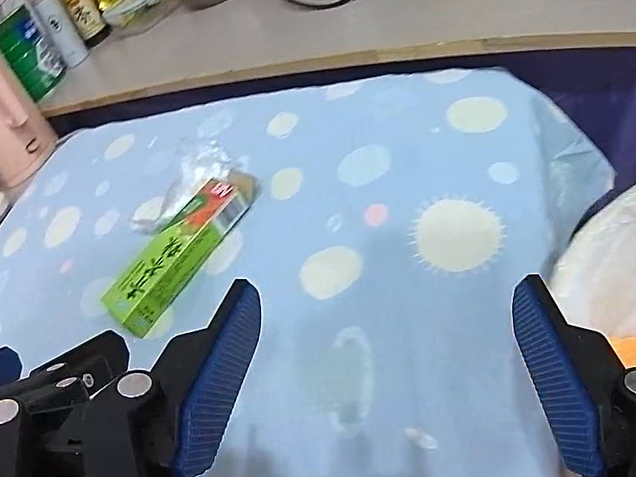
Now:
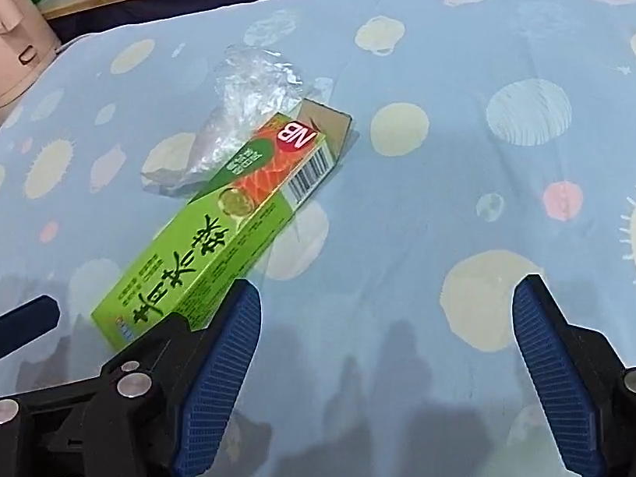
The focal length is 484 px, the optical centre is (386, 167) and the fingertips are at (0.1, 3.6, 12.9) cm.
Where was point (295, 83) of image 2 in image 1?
[226, 160]
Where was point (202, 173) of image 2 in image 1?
[169, 216]
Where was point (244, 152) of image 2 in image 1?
[192, 201]
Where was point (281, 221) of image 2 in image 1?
[216, 241]
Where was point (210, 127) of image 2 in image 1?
[173, 190]
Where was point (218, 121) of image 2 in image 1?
[178, 186]
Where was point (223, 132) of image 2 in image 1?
[181, 192]
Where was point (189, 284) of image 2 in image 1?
[160, 275]
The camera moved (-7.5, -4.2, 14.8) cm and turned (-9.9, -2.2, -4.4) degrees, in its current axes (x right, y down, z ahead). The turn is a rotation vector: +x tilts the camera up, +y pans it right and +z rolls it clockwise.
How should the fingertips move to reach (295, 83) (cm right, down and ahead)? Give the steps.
Match in image 1: (226, 160)
Lens distortion: too large to triangulate
Estimated depth ≈ 29.0 cm
Right of the camera ≈ -5.6 cm
Down from the camera ≈ -5.2 cm
Offset = (right, down, depth) − fingertips = (-5.6, -5.2, 29.0) − (0.1, 3.6, 12.9) = (-5.7, -8.8, 16.1) cm
If I closed now, would that point be between the fingertips? no
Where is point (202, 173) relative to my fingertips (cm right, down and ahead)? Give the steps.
Match in image 1: (169, 216)
Lens distortion: too large to triangulate
Estimated depth ≈ 25.3 cm
Right of the camera ≈ -10.1 cm
Down from the camera ≈ 0.3 cm
Offset = (right, down, depth) − fingertips = (-10.1, 0.3, 25.3) − (0.1, 3.6, 12.9) = (-10.2, -3.3, 12.4) cm
If I closed now, would that point be between the fingertips? no
